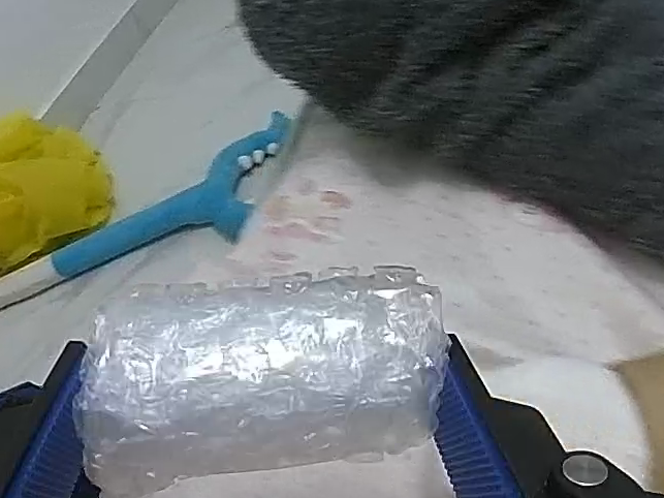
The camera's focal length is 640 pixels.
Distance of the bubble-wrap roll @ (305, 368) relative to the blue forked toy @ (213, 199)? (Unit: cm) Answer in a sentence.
Measured point to point, the blue forked toy @ (213, 199) and the bubble-wrap roll @ (305, 368) are 90.5 centimeters apart.

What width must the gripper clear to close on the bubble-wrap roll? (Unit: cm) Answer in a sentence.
The breadth of the bubble-wrap roll is about 3.2 centimeters.

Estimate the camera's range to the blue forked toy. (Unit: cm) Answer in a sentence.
Measured from the camera, the blue forked toy is 100.1 centimeters away.

